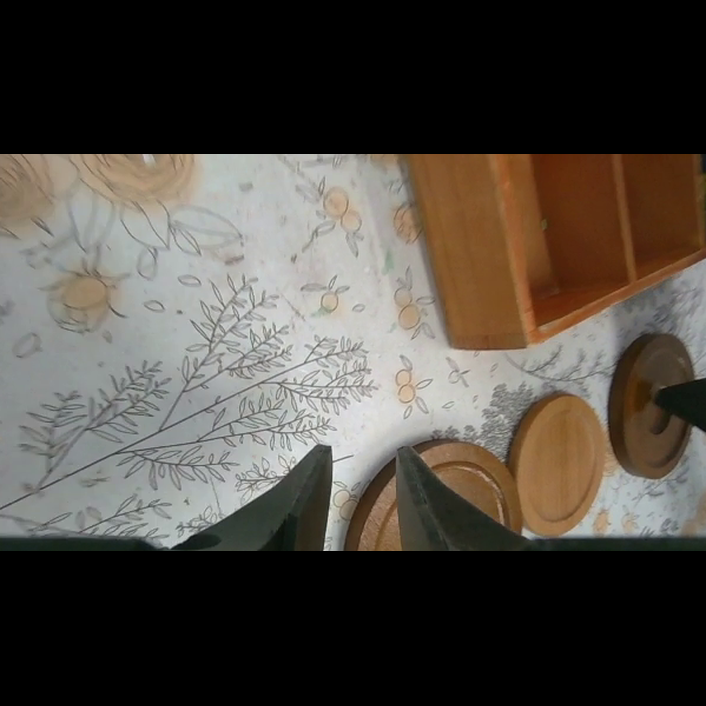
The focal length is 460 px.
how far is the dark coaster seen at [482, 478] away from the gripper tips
11.2cm.

